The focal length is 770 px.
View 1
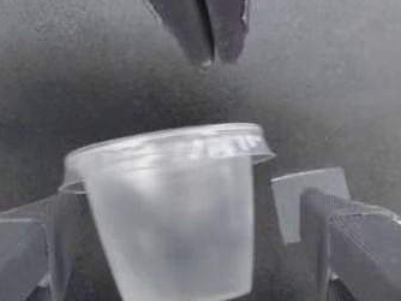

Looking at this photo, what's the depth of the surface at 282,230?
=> 0.183 m
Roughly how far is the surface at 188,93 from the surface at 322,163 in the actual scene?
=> 0.039 m
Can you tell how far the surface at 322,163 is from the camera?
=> 0.191 m
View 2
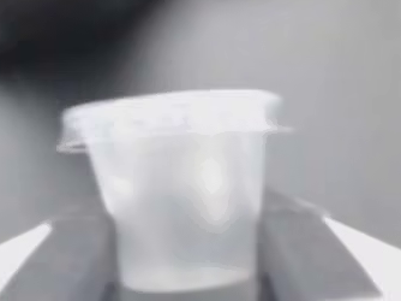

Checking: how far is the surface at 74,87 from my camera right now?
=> 0.467 m
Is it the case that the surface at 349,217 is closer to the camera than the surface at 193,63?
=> Yep
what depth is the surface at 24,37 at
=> 0.488 m
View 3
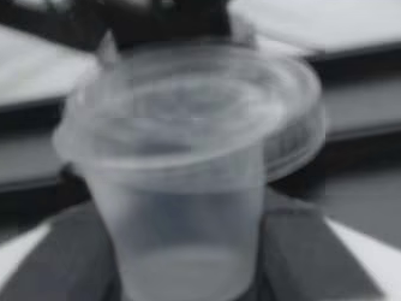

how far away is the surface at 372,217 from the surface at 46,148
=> 0.300 m
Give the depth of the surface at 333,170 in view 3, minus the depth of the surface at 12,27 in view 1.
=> 0.329 m
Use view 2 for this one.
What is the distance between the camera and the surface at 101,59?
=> 0.481 m
